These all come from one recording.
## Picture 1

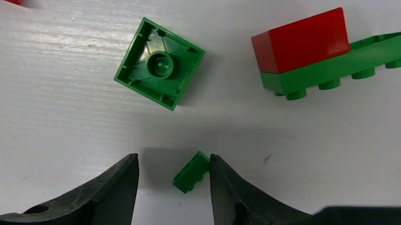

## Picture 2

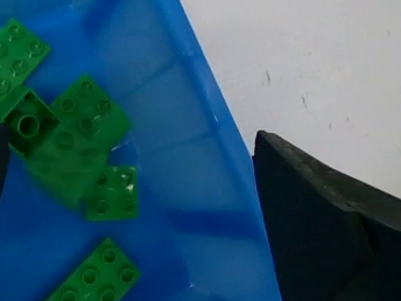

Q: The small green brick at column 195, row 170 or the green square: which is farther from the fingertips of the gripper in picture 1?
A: The green square
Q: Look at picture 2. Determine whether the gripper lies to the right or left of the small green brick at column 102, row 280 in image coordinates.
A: Right
